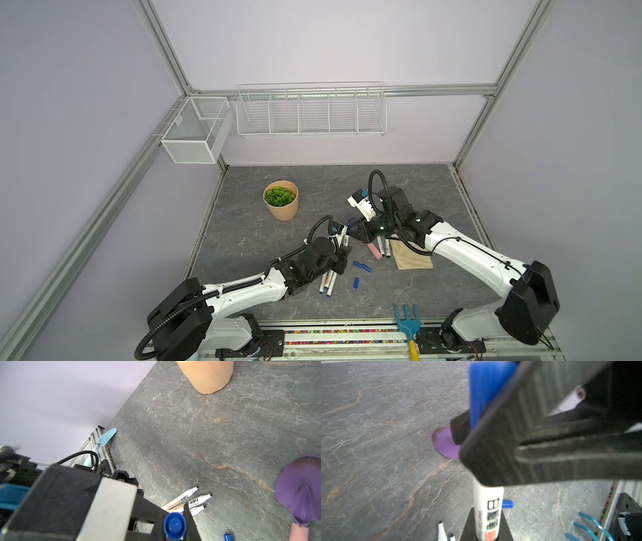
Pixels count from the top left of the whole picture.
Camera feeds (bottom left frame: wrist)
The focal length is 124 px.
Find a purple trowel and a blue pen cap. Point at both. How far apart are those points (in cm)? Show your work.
Purple trowel: pixel (309, 490), depth ≈ 18.1 cm
Blue pen cap: pixel (175, 525), depth ≈ 6.9 cm
Offset in the image plane ≈ 19.7 cm
Depth offset = 18.1 - 6.9 = 11.2 cm
Distance = sqrt(offset in the image plane^2 + depth offset^2) = sqrt(19.7^2 + 11.2^2) = 22.7 cm
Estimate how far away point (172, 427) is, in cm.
38.4
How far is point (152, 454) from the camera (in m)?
0.392
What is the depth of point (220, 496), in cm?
25.9
